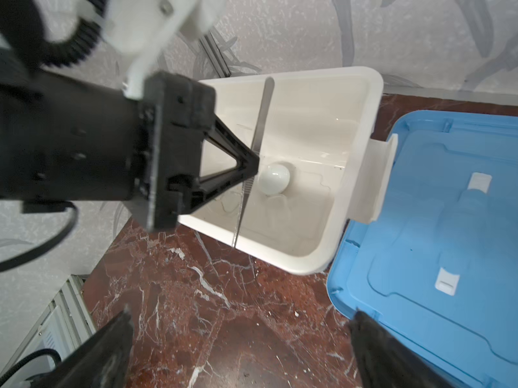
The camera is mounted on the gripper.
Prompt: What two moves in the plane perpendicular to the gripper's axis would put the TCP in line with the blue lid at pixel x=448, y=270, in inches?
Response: The alignment correction needed for the blue lid at pixel x=448, y=270 in the gripper's own frame is 10.5 inches to the right and 4.5 inches down.

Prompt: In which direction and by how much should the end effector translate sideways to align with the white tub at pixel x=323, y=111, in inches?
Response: Seen from the wrist camera, the white tub at pixel x=323, y=111 is offset from the fingertips by 5.0 inches to the right.

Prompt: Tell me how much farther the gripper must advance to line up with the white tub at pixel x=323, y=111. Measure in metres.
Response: The approach-axis offset between the TCP and the white tub at pixel x=323, y=111 is 0.274 metres.

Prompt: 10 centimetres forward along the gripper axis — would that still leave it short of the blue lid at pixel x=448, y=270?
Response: yes

